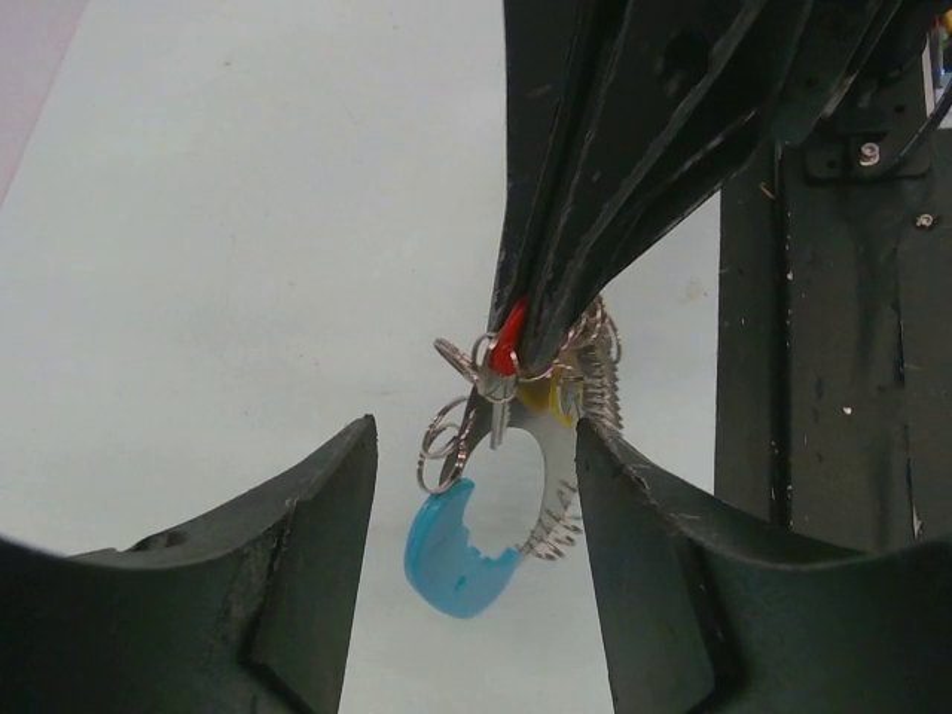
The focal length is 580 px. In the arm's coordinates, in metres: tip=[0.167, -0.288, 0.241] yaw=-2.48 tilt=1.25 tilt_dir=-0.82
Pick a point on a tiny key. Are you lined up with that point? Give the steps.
Tiny key: pixel (510, 333)
Spot straight below the gripper: (579, 514)
Error right in the picture ~ 0.012 m, ignoring height (the point only appears left of the landing spot because of the viewpoint)
Error up in the picture ~ 0.022 m
Picture right, in the arm's axes = (cos(yaw), sin(yaw)) = (cos(-2.48), sin(-2.48)) = (-0.789, -0.614)
Picture up, in the arm's axes = (-sin(yaw), cos(yaw)) = (0.614, -0.789)
Move = error right * picture right + error up * picture up = 0.012 * (-0.789, -0.614) + 0.022 * (0.614, -0.789) = (0.004, -0.025) m
Goal = tip + move = (0.167, -0.288) + (0.004, -0.025) = (0.171, -0.313) m
Length of the move = sqrt(0.004**2 + (-0.025)**2) = 0.025 m
Lined up (within 0.02 m)? 0.025 >= 0.02, so no
